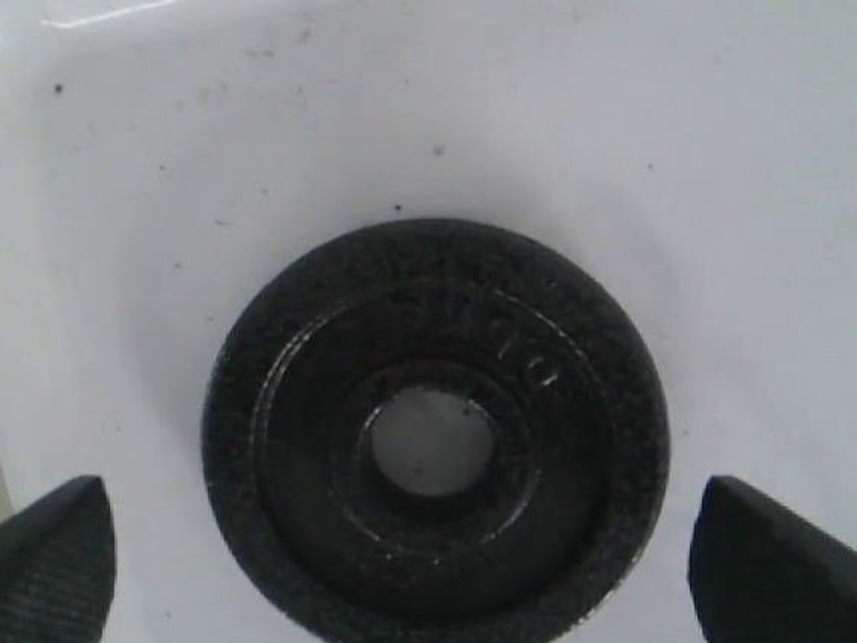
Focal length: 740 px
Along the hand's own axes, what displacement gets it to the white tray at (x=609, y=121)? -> right 0.039 m / up 0.059 m / forward 0.046 m
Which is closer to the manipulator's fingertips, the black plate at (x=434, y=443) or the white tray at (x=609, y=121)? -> black plate
